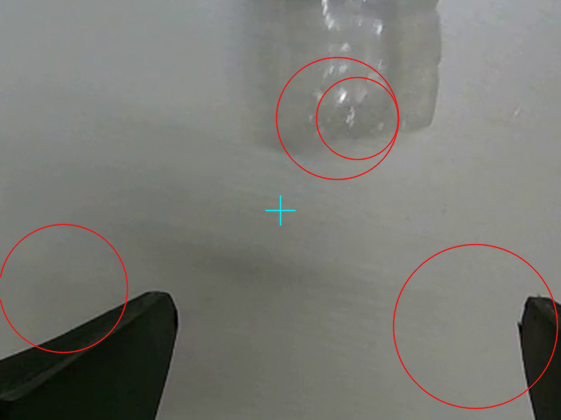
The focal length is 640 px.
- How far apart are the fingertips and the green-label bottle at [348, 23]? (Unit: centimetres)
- Approx. 14.7 centimetres
